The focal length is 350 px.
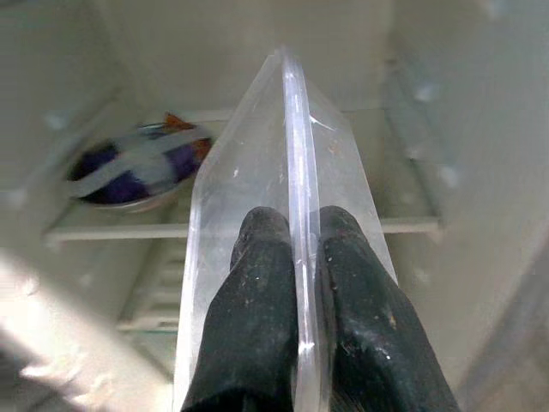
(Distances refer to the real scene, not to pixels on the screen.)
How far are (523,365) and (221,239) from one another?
18.5 cm

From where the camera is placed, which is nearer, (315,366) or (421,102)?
(315,366)

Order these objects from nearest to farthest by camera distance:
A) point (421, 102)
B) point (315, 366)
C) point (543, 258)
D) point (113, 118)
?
point (315, 366)
point (543, 258)
point (421, 102)
point (113, 118)

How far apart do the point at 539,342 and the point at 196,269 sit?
18.2 cm

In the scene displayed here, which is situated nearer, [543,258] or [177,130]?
[543,258]

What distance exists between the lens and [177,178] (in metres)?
0.351

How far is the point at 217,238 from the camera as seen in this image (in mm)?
164

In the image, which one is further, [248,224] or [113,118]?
[113,118]

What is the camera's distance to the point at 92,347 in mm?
409

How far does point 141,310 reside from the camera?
17.68 inches

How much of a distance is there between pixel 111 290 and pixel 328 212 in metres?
0.437

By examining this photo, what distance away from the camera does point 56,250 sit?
358 mm

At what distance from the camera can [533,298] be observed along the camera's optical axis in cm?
18.1

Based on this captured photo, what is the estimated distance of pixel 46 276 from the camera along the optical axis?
348 millimetres

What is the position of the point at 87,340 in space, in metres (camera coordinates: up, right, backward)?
(-0.163, -0.220, -0.401)

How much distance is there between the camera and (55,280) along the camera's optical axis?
35.8 centimetres

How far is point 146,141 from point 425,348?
38.6 centimetres

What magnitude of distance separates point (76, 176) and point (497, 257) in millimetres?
392

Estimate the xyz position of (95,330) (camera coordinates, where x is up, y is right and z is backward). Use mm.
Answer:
(-156, -216, -414)

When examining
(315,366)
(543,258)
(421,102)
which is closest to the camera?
(315,366)

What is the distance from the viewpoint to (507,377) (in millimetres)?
210

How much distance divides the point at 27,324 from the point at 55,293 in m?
0.038

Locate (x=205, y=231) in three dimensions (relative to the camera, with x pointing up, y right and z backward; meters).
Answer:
(-0.015, -0.034, -0.170)
